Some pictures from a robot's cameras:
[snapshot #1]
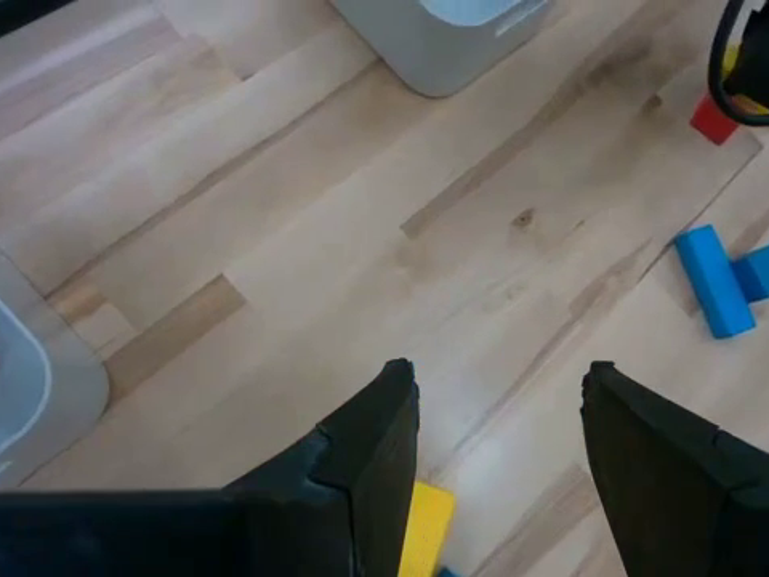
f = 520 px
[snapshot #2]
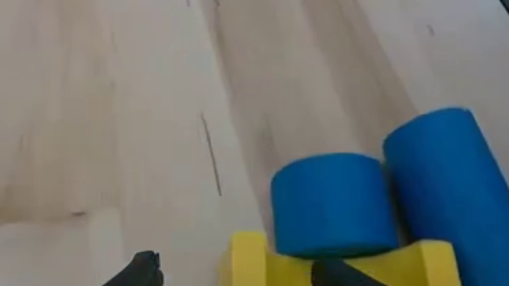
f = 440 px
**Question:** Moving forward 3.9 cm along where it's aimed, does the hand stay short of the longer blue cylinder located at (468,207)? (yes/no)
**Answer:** no

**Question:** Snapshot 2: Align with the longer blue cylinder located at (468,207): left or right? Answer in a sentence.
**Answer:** For alignment with the longer blue cylinder located at (468,207), the direction of travel is right.

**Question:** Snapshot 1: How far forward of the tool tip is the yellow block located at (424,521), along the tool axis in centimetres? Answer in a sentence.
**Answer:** Along the tool axis, the yellow block located at (424,521) sits beyond the tool tip by 11.8 cm.

